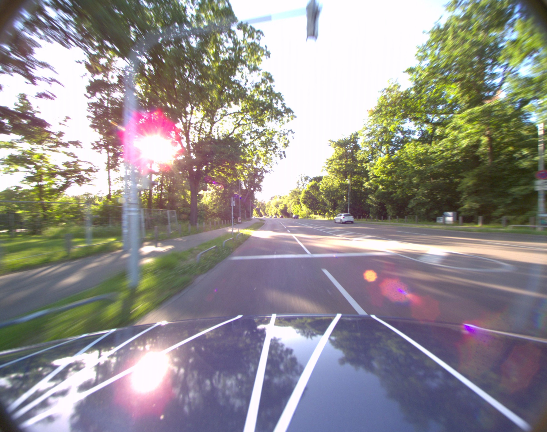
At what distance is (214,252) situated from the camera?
8.76 meters

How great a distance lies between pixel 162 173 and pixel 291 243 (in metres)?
28.4

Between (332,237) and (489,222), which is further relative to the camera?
(489,222)

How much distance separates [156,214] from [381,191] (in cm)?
3260

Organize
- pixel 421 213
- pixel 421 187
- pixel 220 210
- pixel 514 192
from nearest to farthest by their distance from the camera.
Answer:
pixel 514 192
pixel 421 187
pixel 421 213
pixel 220 210

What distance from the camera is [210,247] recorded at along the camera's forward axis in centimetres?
977

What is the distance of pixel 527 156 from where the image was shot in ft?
51.6

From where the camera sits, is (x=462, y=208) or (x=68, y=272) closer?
(x=68, y=272)

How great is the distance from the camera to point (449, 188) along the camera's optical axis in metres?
22.7

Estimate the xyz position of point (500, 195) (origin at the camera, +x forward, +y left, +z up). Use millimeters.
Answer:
(16357, -19209, 1926)

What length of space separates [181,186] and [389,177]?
38023 mm

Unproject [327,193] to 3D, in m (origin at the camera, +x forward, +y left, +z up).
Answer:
(47.44, -13.17, 5.99)

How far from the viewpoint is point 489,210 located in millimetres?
17952

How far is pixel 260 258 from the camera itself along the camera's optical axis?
752 centimetres

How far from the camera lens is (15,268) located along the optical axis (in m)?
5.62

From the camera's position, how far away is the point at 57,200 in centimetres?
1893

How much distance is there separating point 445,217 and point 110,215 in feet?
109

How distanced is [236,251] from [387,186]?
30.9 meters

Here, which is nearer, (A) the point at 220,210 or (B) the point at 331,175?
(A) the point at 220,210

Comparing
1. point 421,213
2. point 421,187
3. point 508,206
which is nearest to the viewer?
point 508,206

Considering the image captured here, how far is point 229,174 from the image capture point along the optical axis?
766 inches

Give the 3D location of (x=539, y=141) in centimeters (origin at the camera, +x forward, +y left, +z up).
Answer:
(1473, -2035, 591)

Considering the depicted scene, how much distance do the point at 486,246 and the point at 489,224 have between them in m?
15.2
